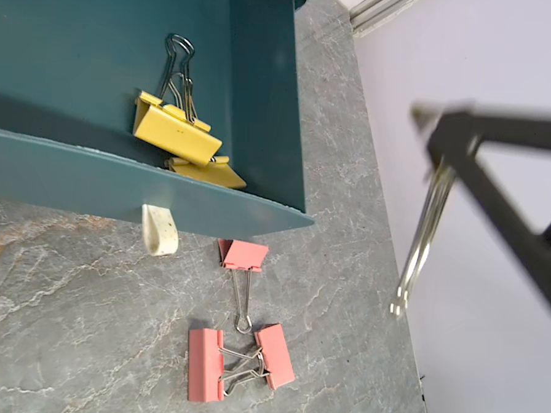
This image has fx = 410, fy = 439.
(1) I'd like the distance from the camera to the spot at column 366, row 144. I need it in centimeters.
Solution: 72.2
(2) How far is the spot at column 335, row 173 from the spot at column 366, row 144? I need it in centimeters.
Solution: 14.3
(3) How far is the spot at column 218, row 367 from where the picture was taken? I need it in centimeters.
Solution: 32.3
